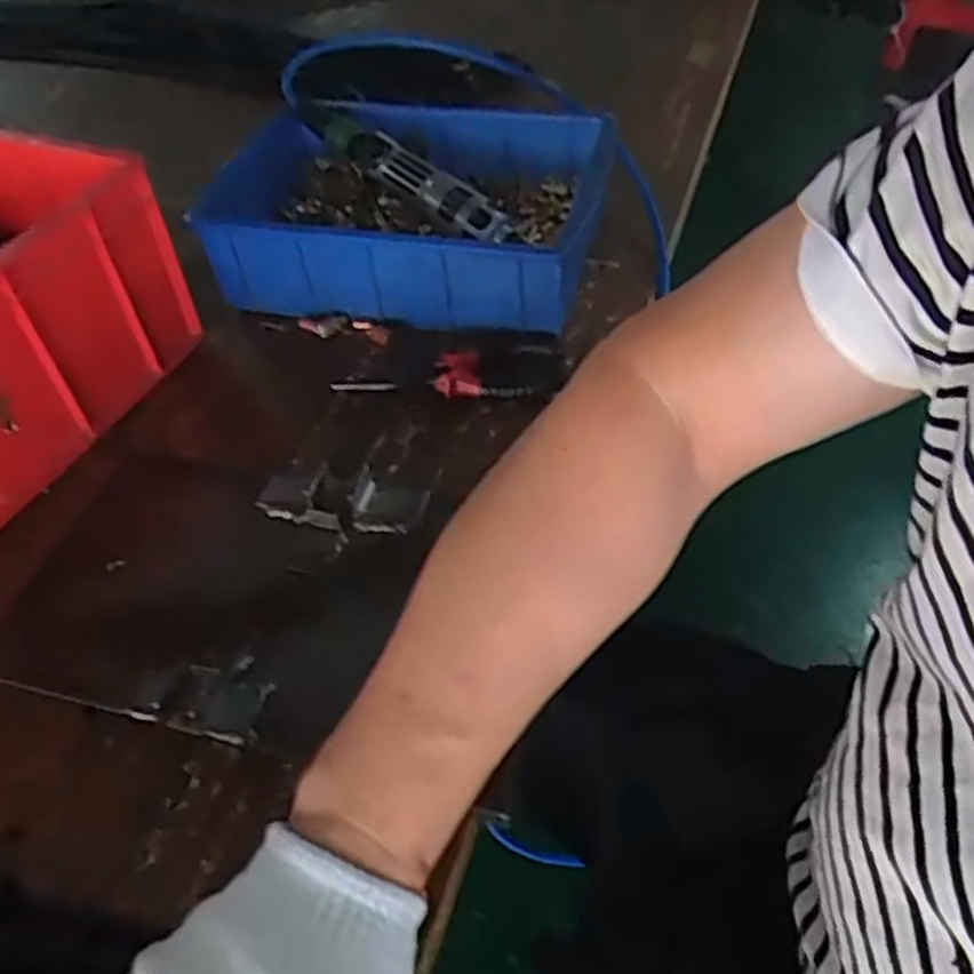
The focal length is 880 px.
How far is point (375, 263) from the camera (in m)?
0.66
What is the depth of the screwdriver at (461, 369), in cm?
61.2
